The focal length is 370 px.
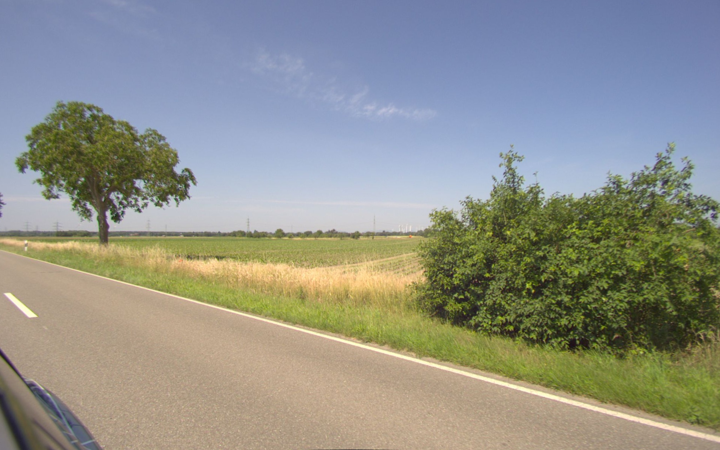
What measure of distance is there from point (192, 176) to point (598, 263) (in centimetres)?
3031

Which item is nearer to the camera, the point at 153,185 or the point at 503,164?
the point at 503,164

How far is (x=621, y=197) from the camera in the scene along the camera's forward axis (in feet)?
16.4

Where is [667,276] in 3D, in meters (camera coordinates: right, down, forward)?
(3.76, 0.62, 4.49)

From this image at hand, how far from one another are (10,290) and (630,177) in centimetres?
1425

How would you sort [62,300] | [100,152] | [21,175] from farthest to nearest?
[21,175] → [100,152] → [62,300]

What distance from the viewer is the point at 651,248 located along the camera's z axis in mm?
4808

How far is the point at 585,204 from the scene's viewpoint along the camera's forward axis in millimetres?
5408

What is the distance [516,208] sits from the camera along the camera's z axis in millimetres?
5841

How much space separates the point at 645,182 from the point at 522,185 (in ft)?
5.35

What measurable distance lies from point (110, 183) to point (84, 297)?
2286 centimetres

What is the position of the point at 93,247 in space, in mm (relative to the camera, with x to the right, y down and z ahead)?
(-17242, 1522, 24707)

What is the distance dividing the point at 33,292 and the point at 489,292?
47.4 feet

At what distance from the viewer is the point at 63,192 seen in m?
30.2

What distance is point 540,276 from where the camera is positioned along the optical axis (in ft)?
17.0

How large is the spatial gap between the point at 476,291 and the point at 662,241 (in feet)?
30.8

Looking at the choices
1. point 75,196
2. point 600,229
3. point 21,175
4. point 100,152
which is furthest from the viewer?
point 75,196

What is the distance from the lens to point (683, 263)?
173 inches

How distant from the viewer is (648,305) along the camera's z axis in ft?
15.0

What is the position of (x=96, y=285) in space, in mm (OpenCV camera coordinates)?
(-7784, 1822, 11289)

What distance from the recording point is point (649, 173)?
5618 millimetres

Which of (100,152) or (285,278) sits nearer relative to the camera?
(285,278)
